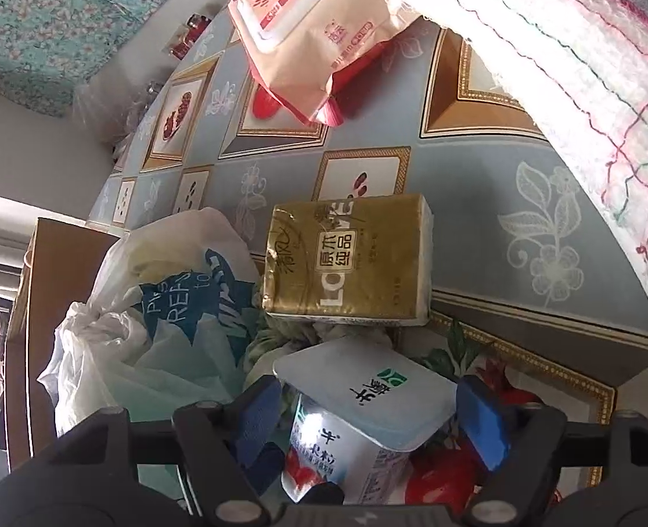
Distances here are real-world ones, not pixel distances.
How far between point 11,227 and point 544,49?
183.2cm

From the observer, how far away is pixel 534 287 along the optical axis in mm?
147

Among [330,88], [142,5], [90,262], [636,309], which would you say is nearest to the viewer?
[636,309]

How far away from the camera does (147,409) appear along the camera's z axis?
7.89 inches

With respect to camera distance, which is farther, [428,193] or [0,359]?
[0,359]

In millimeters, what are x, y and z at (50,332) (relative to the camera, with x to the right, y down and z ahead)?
(-265, 62, 357)

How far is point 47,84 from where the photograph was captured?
148.9cm

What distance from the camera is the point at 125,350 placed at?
0.695ft

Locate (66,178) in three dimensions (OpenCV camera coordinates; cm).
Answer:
(-106.9, -35.5, 155.2)

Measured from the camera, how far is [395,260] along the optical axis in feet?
0.53

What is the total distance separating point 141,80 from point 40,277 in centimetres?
160.6

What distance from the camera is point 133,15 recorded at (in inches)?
55.82

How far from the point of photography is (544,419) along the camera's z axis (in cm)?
8.0

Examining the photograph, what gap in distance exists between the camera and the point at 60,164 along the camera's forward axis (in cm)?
155.4

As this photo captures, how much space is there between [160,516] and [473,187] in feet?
0.54

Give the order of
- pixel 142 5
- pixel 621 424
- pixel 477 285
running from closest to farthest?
pixel 621 424, pixel 477 285, pixel 142 5

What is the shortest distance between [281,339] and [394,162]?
0.10 m

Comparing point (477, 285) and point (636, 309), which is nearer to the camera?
point (636, 309)

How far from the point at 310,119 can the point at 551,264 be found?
157mm

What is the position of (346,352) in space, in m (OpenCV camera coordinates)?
(0.008, 0.033, 0.160)

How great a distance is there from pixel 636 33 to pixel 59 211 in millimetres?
1779

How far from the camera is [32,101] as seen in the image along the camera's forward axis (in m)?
1.52

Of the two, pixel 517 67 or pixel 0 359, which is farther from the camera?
pixel 0 359
